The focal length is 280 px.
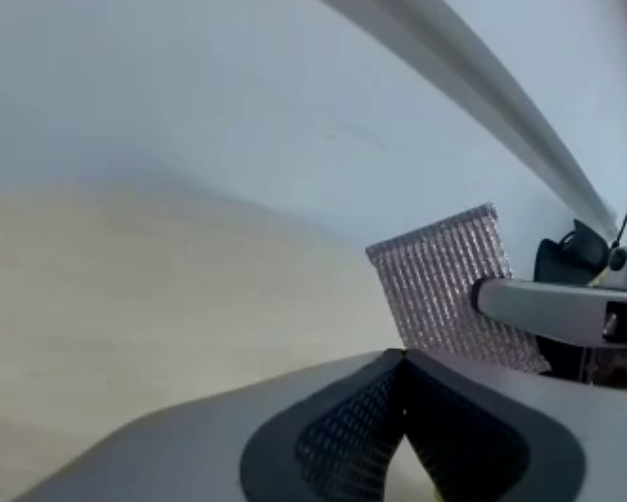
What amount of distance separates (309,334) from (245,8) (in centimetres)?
73.1

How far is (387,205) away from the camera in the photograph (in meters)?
0.971

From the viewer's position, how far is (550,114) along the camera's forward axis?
0.819 m

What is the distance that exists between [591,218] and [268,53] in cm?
247.9

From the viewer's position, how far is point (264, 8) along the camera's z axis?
1.904 feet

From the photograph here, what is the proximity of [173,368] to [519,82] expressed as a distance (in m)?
1.168

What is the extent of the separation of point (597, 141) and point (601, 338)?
71.85 inches

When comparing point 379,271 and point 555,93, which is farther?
point 555,93

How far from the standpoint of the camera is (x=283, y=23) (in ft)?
1.999

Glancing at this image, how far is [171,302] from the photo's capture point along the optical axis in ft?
1.036

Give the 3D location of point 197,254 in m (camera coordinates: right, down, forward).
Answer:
(-0.171, 0.008, 0.439)

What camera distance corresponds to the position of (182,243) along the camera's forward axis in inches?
17.84

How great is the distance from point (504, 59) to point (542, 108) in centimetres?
33.5

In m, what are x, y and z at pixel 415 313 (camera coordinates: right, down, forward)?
(0.065, 0.043, 0.179)

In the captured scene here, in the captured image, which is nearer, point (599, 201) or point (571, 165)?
point (571, 165)

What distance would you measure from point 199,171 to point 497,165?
1157 mm

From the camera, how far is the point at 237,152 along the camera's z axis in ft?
2.449

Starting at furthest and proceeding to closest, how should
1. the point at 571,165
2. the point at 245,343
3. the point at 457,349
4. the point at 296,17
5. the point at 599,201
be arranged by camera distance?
the point at 599,201 → the point at 571,165 → the point at 296,17 → the point at 245,343 → the point at 457,349

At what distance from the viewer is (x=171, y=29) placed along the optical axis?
1.830ft

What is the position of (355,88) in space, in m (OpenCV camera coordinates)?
(0.098, -0.468, 0.741)

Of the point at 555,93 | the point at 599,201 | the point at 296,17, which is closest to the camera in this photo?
the point at 296,17

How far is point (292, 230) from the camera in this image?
0.741 meters

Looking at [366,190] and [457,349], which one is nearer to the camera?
[457,349]
